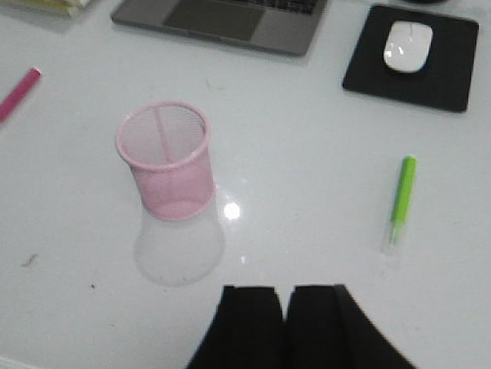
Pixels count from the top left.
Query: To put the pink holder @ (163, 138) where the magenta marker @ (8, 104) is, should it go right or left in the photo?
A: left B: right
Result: A
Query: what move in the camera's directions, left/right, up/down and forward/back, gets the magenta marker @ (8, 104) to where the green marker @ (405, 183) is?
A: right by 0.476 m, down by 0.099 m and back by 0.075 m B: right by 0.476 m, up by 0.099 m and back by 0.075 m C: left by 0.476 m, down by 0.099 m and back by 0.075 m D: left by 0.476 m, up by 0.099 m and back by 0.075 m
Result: A
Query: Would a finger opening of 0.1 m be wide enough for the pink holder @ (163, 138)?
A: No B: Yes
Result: B
